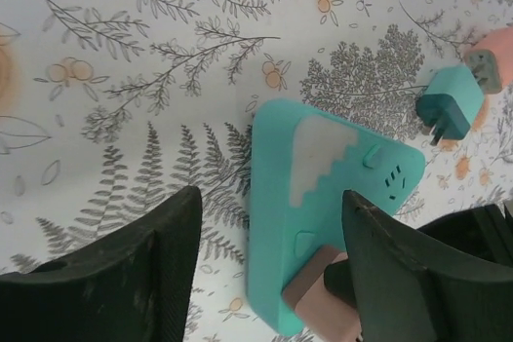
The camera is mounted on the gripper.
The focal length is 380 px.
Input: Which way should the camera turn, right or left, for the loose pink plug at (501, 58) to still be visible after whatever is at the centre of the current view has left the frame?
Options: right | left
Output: right
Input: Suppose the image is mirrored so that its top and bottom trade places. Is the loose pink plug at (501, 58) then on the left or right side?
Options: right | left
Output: right
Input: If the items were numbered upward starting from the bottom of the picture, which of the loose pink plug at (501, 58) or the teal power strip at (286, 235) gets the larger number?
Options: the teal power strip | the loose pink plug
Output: the loose pink plug
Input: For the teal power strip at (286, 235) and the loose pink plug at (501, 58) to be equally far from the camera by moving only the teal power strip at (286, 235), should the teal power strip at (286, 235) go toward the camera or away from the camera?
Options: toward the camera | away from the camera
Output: away from the camera
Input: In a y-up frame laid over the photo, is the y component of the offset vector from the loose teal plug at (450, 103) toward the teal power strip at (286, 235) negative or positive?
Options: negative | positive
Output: negative
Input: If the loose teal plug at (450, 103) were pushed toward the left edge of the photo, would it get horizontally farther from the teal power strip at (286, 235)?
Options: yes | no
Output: no
